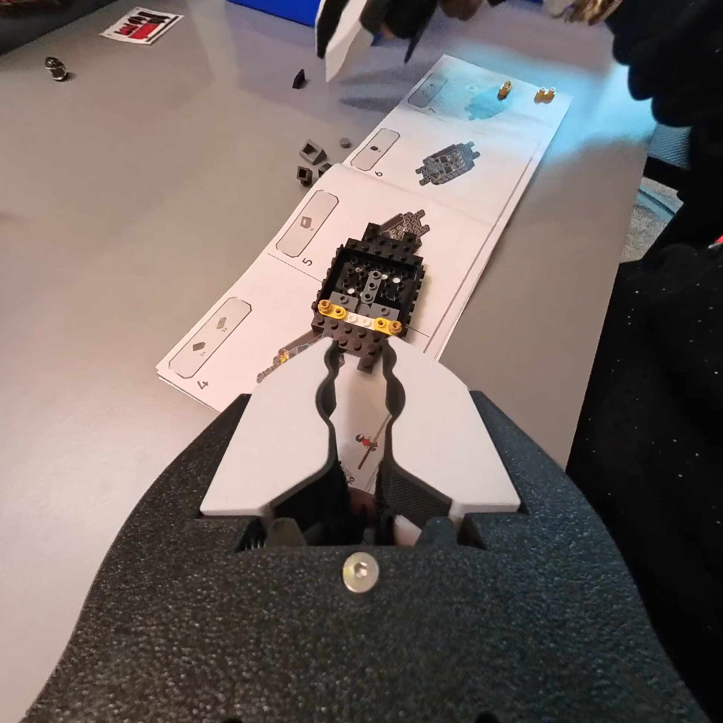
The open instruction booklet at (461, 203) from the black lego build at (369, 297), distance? 4.2 in
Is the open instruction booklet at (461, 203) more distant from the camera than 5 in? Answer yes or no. Yes
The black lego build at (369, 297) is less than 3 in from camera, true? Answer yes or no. No
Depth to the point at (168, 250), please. 7.6 in
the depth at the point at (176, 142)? 9.3 in
